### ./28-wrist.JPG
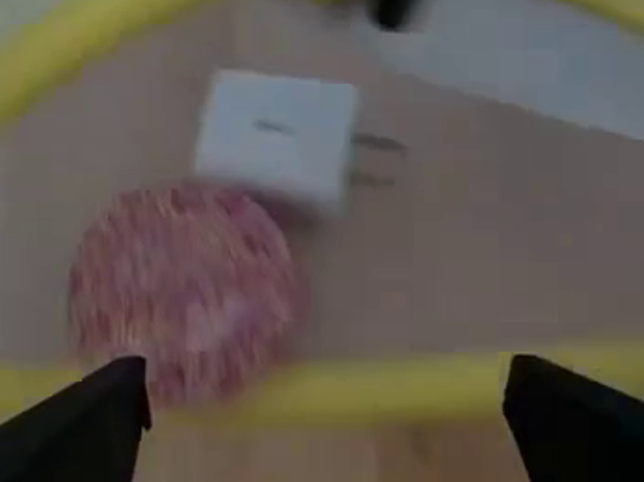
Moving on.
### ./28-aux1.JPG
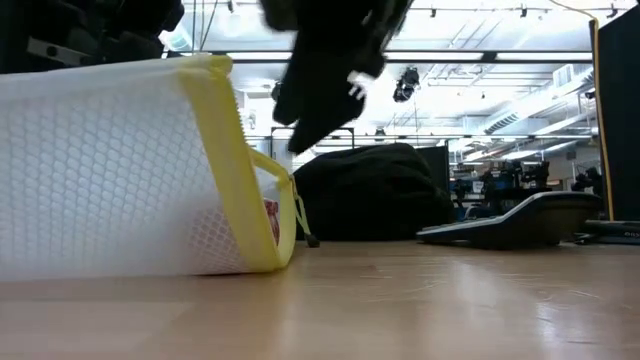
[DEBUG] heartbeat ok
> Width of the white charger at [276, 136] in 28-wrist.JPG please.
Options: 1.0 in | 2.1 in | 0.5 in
2.1 in
